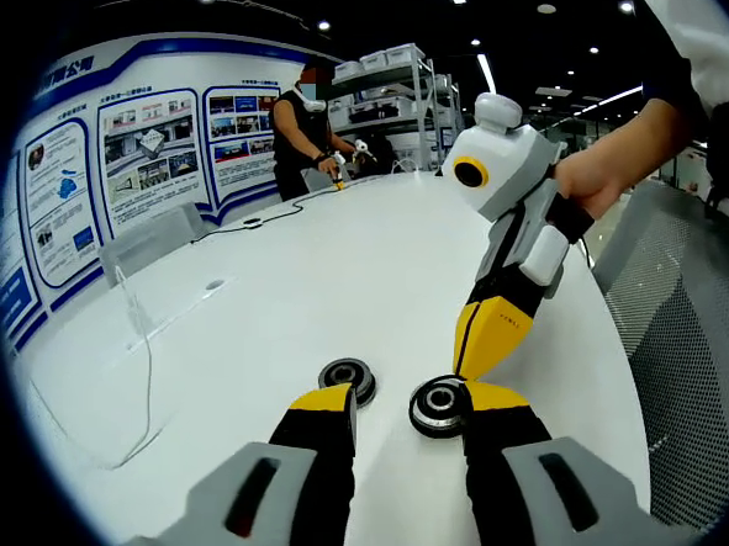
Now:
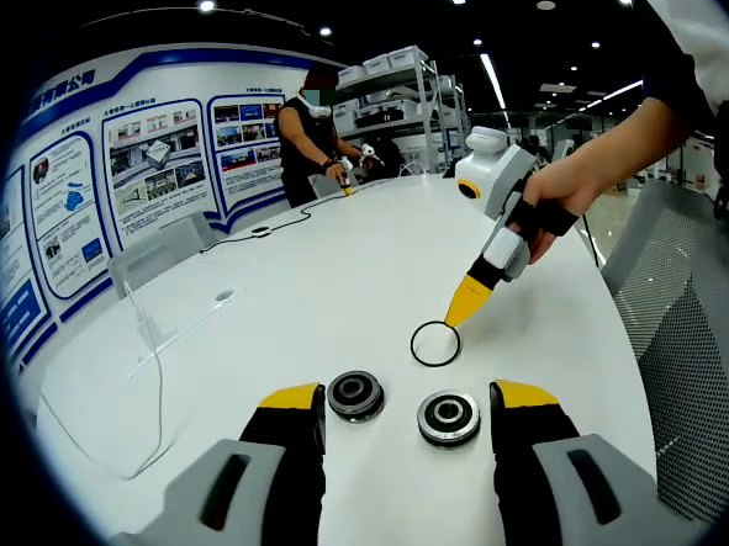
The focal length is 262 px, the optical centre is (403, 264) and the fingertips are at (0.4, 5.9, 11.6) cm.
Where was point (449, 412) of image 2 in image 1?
[441, 399]
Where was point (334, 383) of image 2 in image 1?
[326, 370]
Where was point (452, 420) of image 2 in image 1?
[444, 408]
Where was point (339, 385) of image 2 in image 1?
[331, 371]
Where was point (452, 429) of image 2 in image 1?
[444, 417]
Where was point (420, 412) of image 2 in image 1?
[412, 399]
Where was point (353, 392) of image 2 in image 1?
[344, 379]
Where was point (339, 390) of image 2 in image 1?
[331, 376]
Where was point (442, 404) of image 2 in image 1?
[434, 392]
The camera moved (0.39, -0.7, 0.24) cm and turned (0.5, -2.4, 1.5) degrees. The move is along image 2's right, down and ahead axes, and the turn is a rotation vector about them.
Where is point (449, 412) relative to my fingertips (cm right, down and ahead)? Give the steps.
In image 1: (441, 399)
Lens distortion: too large to triangulate
Depth by eye: about 15.1 cm
Right of the camera: about 3.0 cm
Down from the camera: about 9.7 cm
From the fingertips = (right, down, depth) - fingertips = (3.0, 9.7, 15.1) - (0.4, 5.9, 11.6) = (2.6, 3.8, 3.5) cm
Is that point where the fingertips would close? no
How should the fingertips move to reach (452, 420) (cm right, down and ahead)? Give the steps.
In image 1: (444, 408)
Lens distortion: too large to triangulate
Depth by eye: about 14.3 cm
Right of the camera: about 3.1 cm
Down from the camera: about 9.9 cm
From the fingertips = (right, down, depth) - fingertips = (3.1, 9.9, 14.3) - (0.4, 5.9, 11.6) = (2.7, 4.0, 2.7) cm
Is that point where the fingertips would close? no
